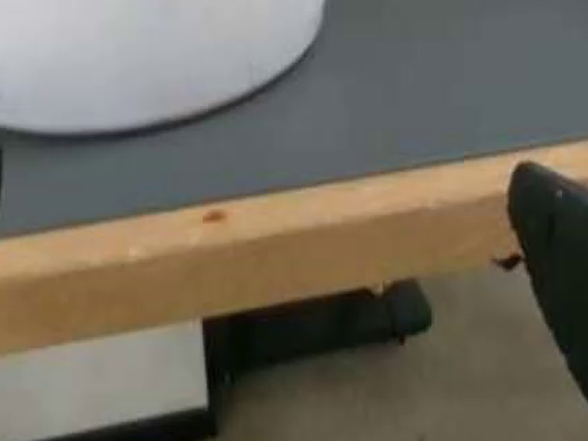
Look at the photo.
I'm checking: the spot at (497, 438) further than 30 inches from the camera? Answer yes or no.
Yes.
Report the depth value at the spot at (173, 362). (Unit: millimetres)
1152
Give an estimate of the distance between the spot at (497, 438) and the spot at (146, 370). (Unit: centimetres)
61.2
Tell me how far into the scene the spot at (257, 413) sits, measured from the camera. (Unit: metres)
1.225
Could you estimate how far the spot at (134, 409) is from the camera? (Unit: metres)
1.165
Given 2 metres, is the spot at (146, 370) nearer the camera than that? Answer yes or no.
Yes.
